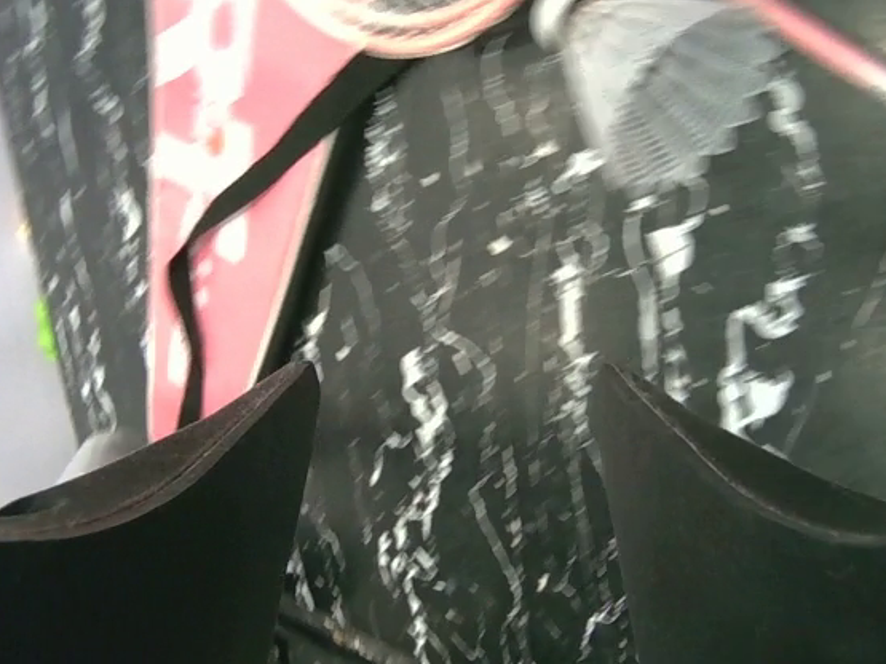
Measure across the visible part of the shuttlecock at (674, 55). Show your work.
True span ≈ 5.7 cm
Opposite edges: (577, 105), (754, 16)
Span in pixels = √((754 − 577)² + (105 − 16)²) = 198 px
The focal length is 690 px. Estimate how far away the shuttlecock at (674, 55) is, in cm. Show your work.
Distance from the camera = focal length × true span / span in pixels = 690 × 5.7 / 198 = 19.9 cm
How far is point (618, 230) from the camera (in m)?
0.269
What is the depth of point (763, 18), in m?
0.196
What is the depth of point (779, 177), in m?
0.226
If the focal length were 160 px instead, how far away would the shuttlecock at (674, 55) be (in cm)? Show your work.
Distance from the camera = focal length × true span / span in pixels = 160 × 5.7 / 198 = 4.6 cm
